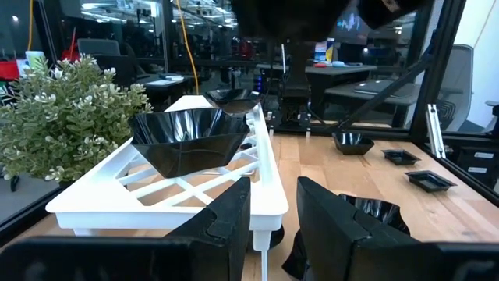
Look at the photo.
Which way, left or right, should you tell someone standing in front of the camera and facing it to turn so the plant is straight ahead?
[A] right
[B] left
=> A
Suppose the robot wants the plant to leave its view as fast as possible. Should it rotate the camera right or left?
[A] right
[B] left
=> A
